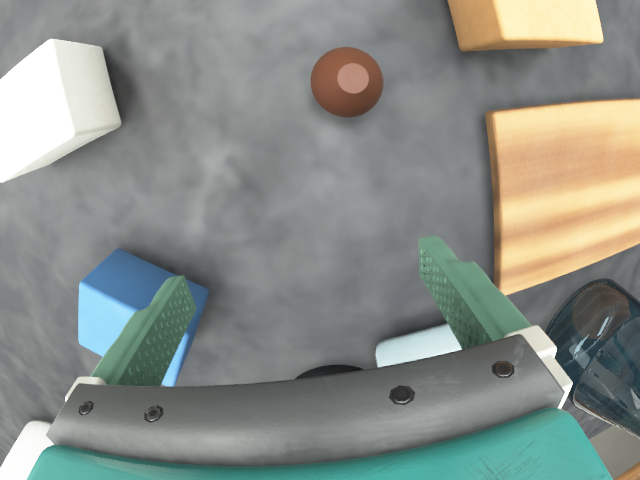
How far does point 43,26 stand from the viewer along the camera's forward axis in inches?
5.70

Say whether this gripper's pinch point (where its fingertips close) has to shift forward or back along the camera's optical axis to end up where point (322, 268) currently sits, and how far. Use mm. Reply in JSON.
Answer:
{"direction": "forward", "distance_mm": 76}

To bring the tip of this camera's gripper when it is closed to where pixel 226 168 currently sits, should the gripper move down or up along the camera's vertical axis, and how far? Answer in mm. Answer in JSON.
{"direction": "up", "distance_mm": 62}

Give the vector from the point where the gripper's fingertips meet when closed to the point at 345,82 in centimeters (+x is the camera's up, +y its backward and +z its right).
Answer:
(8.7, 1.7, 2.0)

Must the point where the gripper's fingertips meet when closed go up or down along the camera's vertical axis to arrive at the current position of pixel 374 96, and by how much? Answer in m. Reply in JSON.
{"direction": "up", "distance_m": 0.086}

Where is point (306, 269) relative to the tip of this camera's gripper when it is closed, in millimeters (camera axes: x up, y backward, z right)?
(-4, -76, 0)

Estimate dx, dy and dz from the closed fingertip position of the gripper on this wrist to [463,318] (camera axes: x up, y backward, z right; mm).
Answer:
(-9, 52, 56)

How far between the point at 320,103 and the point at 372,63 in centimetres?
3.4

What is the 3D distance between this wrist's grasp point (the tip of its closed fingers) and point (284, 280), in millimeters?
81

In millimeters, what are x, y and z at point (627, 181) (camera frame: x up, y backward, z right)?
(50, -191, 261)

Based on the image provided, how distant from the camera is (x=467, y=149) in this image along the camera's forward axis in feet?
0.65

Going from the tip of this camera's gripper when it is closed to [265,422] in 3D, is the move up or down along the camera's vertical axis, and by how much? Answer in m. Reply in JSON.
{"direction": "down", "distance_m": 0.016}

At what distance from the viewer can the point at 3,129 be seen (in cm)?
12.5

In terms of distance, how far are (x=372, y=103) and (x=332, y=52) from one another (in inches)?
1.29

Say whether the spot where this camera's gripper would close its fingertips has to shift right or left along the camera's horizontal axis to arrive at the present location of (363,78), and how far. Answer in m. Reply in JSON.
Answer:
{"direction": "right", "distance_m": 0.028}

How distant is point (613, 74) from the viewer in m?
0.17

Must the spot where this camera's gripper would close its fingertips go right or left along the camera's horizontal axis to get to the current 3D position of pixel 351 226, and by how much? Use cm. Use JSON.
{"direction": "right", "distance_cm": 3.0}

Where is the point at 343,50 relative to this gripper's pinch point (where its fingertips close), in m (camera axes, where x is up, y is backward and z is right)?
(0.108, 0.010, 0.020)

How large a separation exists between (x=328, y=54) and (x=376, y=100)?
3.4 cm

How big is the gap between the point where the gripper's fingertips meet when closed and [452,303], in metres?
0.07
